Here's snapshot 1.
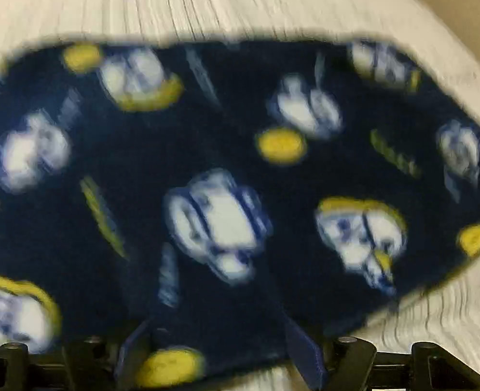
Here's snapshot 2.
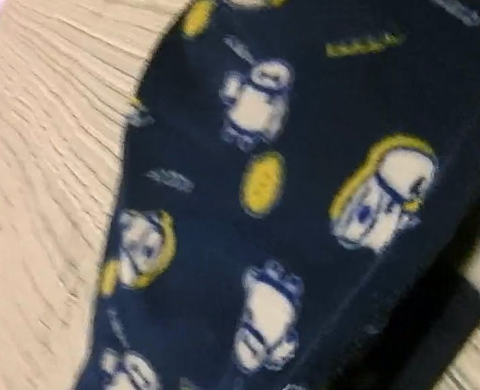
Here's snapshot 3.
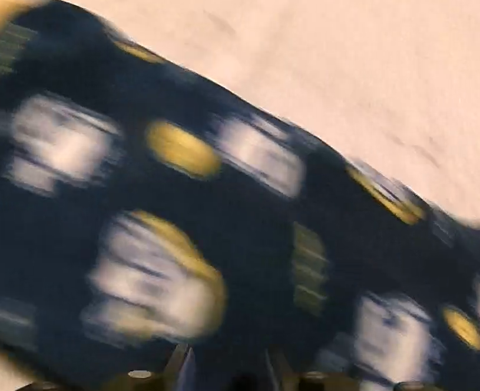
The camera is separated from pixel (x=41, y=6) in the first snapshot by 36.9cm.
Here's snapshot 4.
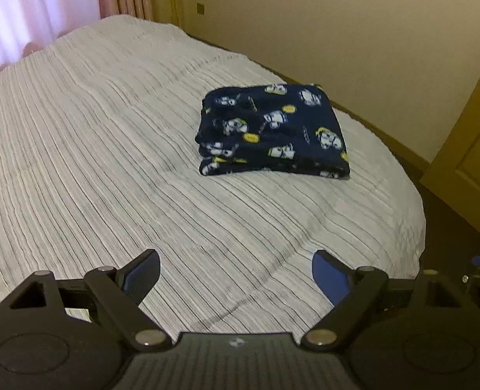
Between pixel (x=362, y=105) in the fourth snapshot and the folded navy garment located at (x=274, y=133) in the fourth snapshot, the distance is 105.2cm.
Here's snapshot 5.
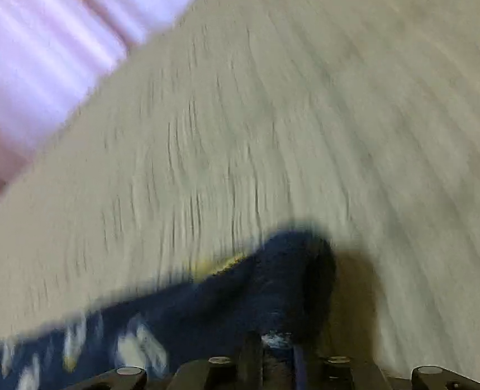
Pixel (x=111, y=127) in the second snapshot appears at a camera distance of 48.1cm.
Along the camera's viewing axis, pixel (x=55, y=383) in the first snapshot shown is 7.2cm out.
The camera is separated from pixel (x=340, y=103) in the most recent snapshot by 26.8cm.
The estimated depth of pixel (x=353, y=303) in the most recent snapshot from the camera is 17.0cm.
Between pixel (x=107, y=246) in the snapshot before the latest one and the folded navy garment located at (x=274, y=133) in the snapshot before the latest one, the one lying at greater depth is the folded navy garment located at (x=274, y=133) in the snapshot before the latest one.
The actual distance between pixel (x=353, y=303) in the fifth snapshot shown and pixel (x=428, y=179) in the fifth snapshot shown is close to 6.9cm.
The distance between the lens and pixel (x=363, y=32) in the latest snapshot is 30.7cm.
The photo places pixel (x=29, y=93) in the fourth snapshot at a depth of 77.5cm.
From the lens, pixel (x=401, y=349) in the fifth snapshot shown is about 14.3cm away.
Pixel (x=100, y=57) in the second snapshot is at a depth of 56.1cm.
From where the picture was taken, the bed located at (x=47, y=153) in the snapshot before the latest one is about 61.5cm away.
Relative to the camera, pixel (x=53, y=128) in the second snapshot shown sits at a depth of 61.2cm.
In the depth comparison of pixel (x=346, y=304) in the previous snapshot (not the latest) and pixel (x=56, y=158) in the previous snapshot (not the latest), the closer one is pixel (x=346, y=304) in the previous snapshot (not the latest).
